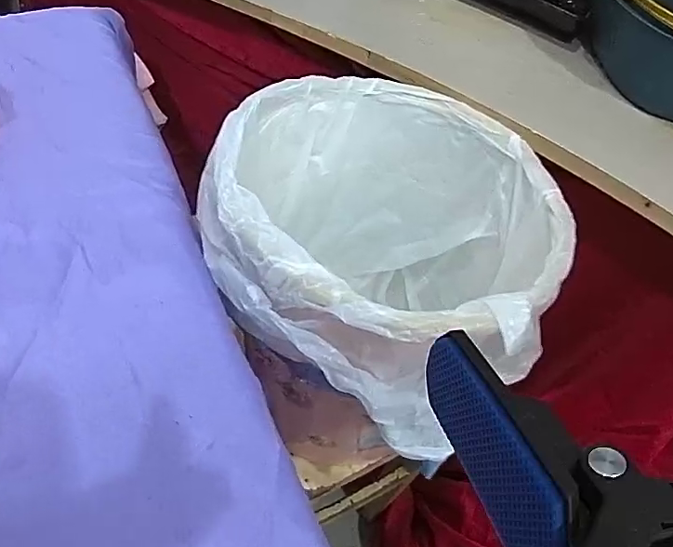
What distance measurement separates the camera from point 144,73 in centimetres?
65.0

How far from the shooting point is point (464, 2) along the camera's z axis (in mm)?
613

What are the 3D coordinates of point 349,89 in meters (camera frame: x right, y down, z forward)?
(0.013, -0.149, 0.459)

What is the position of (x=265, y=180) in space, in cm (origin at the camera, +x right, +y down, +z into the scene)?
(-5.6, -7.3, 44.9)

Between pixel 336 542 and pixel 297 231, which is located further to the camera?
pixel 336 542

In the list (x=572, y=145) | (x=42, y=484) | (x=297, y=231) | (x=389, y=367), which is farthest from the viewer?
(x=297, y=231)

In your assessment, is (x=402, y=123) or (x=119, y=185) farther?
(x=402, y=123)

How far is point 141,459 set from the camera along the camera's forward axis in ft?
0.861

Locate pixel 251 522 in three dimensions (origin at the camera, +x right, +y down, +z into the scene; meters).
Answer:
(-0.034, 0.120, 0.257)

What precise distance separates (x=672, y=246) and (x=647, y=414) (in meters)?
0.216

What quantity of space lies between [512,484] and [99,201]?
0.349m

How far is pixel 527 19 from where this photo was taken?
60.0 cm

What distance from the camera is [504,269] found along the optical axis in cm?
44.6

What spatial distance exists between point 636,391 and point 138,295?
556mm

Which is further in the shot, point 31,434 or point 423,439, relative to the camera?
point 423,439

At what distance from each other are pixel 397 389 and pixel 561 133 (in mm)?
260

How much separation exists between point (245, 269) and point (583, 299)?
1.346 ft

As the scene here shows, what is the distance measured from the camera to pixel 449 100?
46.4cm

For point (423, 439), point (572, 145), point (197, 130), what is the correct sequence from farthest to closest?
1. point (197, 130)
2. point (572, 145)
3. point (423, 439)

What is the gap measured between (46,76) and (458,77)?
1.235ft

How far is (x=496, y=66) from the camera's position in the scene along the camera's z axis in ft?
1.681

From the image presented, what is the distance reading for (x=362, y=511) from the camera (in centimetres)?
93.5

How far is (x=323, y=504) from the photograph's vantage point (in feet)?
2.386
